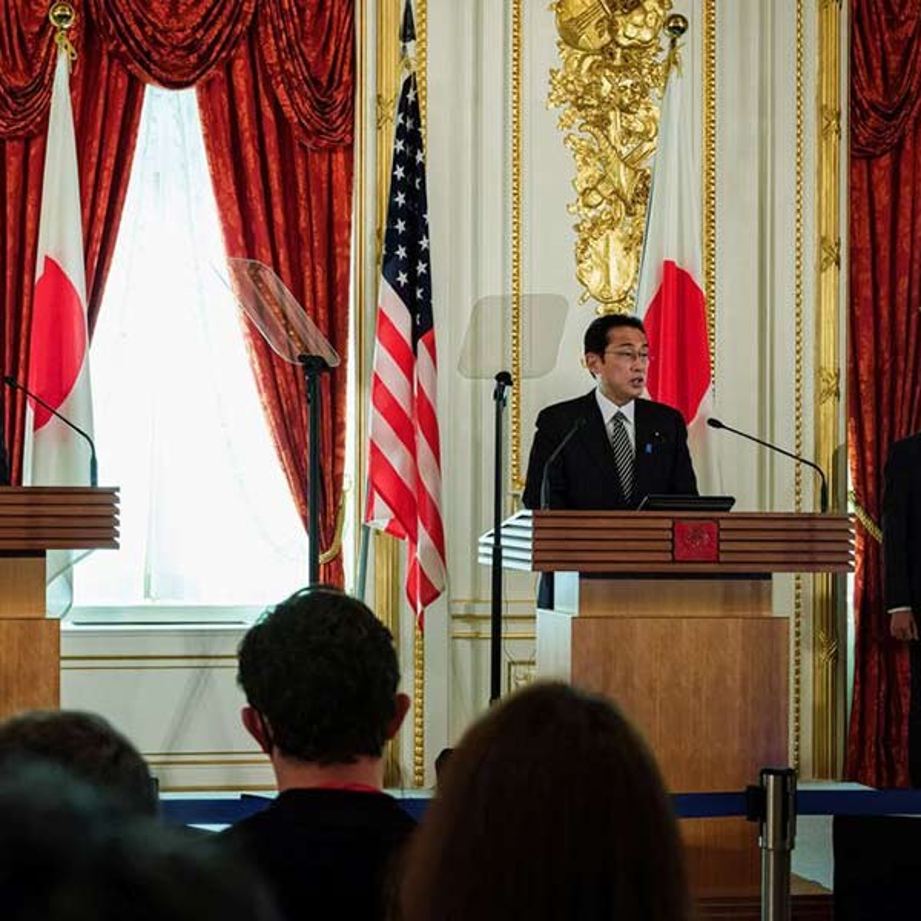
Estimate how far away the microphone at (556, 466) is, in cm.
539.5
